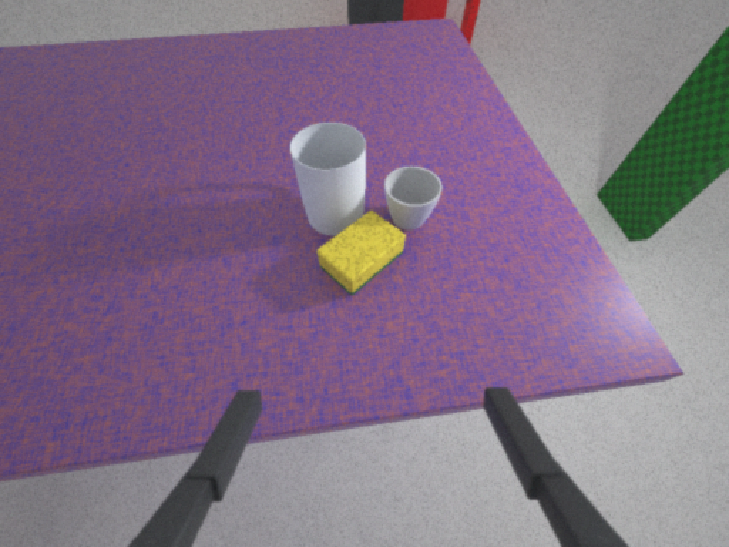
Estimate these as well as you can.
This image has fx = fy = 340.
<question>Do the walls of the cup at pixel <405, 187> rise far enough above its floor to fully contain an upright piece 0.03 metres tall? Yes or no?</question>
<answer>yes</answer>
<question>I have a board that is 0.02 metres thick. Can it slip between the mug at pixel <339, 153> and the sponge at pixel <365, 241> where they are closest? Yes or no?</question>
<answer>no</answer>
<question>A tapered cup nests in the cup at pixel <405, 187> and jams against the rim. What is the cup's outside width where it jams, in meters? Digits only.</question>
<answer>0.06</answer>
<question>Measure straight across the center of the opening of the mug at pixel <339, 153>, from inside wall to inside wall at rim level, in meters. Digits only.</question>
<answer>0.08</answer>
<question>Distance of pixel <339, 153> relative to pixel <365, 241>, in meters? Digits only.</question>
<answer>0.12</answer>
